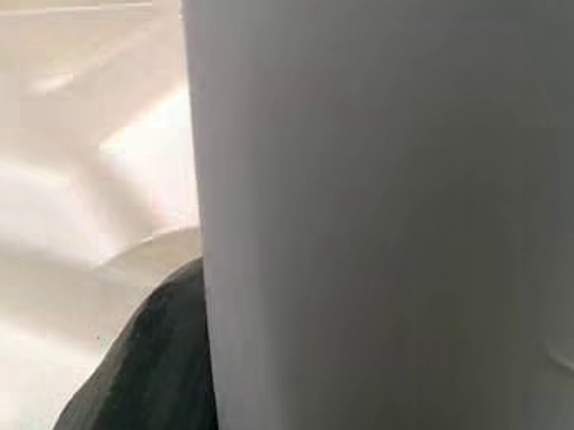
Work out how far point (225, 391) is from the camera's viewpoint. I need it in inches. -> Point (225, 391) lies at roughly 2.5 inches from the camera.
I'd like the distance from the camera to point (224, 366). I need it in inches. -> In this image, the depth of point (224, 366) is roughly 2.4 inches.
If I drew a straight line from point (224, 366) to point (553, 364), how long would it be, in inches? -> Measured in 3D, the distance from point (224, 366) to point (553, 364) is 1.1 inches.
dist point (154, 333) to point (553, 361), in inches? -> distance from point (154, 333) to point (553, 361) is roughly 1.4 inches
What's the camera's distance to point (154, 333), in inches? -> The range from the camera to point (154, 333) is 2.6 inches.
